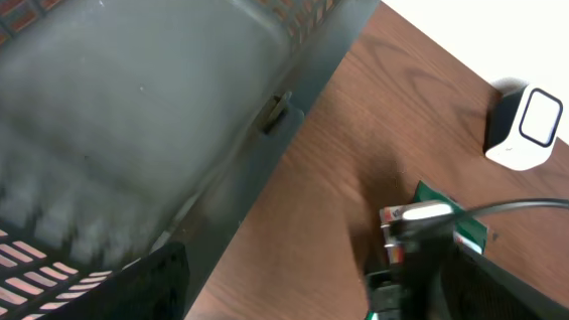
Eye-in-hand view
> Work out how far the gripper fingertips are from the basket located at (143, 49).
Around 37.7 centimeters to the basket located at (143, 49).
